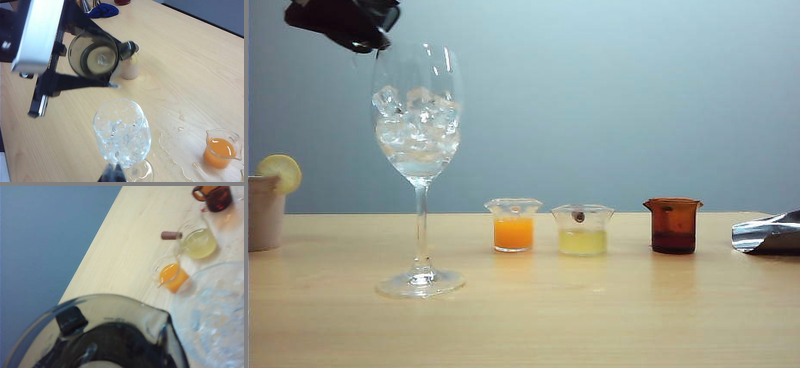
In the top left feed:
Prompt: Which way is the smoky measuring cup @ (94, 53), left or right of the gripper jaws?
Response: Left, that's it.

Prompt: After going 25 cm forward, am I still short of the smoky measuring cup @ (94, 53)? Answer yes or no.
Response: No

